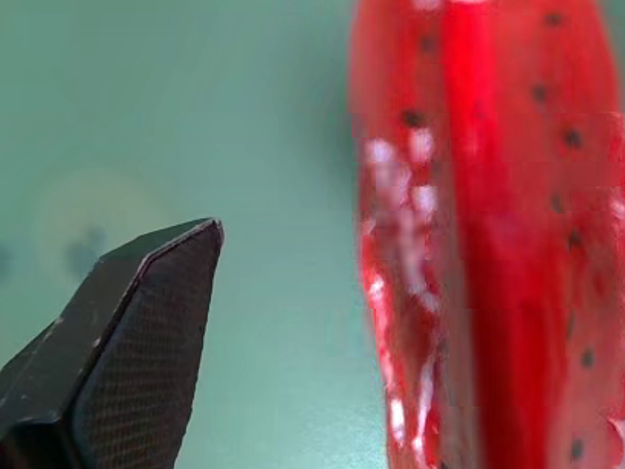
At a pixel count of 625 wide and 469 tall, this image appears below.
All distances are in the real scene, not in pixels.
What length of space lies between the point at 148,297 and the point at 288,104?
10.5 cm

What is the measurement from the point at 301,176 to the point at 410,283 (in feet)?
0.21

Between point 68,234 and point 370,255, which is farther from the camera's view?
point 68,234

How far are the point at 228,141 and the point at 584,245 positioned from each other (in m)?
0.11

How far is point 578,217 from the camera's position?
96mm

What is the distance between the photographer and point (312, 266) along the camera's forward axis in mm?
166

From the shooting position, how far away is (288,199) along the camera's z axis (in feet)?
0.56

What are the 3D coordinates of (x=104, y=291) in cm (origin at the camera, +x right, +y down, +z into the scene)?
(-2.4, 0.7, 7.4)

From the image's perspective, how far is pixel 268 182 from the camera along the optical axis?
6.75 inches

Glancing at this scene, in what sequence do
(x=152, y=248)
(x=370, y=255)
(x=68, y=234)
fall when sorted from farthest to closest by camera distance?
(x=68, y=234) > (x=370, y=255) > (x=152, y=248)

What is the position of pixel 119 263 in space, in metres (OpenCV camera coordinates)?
(-0.024, 0.004, 0.079)

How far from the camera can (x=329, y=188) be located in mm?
166

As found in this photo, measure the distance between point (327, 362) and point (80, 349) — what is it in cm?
10.6

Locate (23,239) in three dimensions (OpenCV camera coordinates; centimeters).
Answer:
(-8.9, 0.1, 19.5)

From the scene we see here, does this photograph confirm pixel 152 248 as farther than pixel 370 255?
No

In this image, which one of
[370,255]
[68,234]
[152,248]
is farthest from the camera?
[68,234]

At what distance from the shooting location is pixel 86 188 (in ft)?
0.62

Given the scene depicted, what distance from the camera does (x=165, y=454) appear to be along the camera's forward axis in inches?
3.18

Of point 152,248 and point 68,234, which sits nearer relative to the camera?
point 152,248

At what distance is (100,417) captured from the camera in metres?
0.07

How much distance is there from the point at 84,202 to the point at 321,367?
88 mm

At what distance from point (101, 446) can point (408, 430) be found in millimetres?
67

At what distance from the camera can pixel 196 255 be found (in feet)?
0.31
